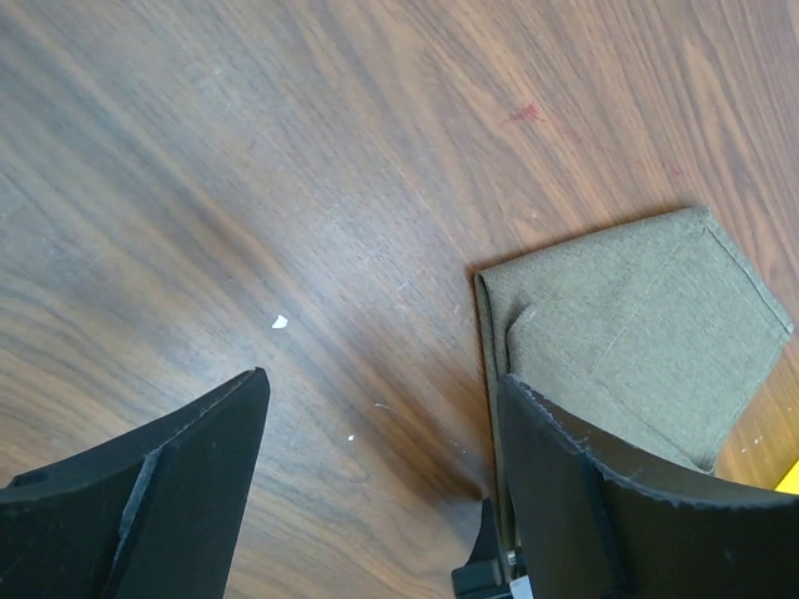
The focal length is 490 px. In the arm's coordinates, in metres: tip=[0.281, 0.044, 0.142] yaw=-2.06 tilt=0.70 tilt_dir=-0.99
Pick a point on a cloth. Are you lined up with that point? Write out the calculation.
Cloth: at (642, 325)
Going straight down, the gripper lands at: (298, 295)
Offset right in the image ≈ 0.261 m
Offset up in the image ≈ -0.043 m
Image right, in the arm's axes = (cos(yaw), sin(yaw)) = (cos(-2.06), sin(-2.06)) = (-0.470, -0.883)
Image up, in the arm's axes = (-sin(yaw), cos(yaw)) = (0.883, -0.470)
Move = offset right × image right + offset up × image up = 0.261 × (-0.470, -0.883) + (-0.043) × (0.883, -0.470) = (-0.161, -0.210) m
Target = tip + move = (0.281, 0.044) + (-0.161, -0.210) = (0.120, -0.166) m
Length of the move = √((-0.161)² + (-0.210)²) = 0.265 m
Lined up (within 0.02 m)? 0.265 ≥ 0.02, so no
